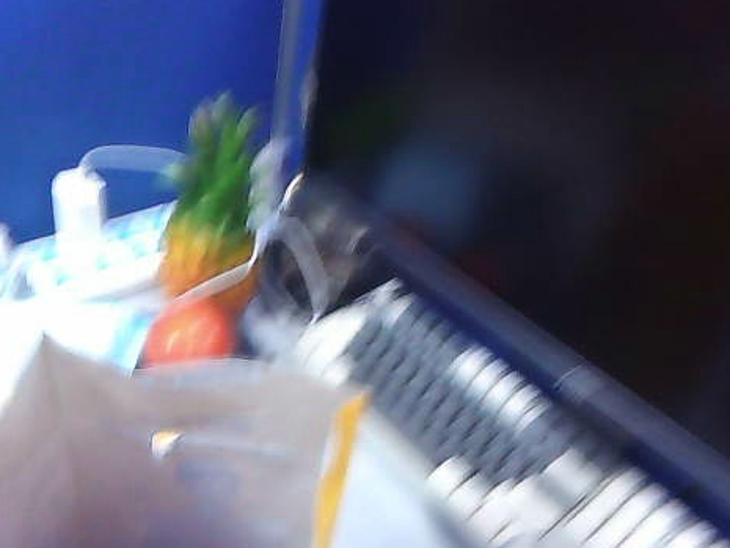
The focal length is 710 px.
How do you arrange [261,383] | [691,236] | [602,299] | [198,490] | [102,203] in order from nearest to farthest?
[261,383] < [198,490] < [691,236] < [602,299] < [102,203]

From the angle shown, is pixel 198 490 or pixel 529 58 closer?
pixel 198 490

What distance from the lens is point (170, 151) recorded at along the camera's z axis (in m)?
0.829

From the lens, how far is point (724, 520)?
1.892ft

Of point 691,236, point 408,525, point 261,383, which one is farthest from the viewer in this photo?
point 408,525

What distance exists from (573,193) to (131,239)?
0.504 metres

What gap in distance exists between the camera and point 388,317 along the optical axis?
2.365 ft

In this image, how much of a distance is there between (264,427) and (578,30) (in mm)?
289

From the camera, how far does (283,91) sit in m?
0.889

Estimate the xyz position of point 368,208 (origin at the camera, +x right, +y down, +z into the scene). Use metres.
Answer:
(0.003, -0.056, 0.605)

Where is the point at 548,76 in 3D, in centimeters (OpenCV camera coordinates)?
(11.2, -12.1, 44.7)

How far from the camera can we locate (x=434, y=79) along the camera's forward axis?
1.677 feet

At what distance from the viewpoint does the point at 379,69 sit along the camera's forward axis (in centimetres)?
54.6

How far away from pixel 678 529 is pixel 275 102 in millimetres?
644

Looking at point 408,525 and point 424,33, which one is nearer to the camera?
point 424,33

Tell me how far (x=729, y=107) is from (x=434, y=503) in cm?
38.7

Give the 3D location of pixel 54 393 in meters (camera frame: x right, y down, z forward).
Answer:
(-0.141, 0.054, 0.320)

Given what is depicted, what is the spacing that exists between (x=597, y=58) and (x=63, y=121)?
1.732ft

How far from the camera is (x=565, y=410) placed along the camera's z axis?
64.6cm

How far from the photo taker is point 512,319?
0.529m

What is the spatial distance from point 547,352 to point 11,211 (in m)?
0.552

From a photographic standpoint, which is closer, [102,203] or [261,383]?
[261,383]

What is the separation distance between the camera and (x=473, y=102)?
49.3 centimetres
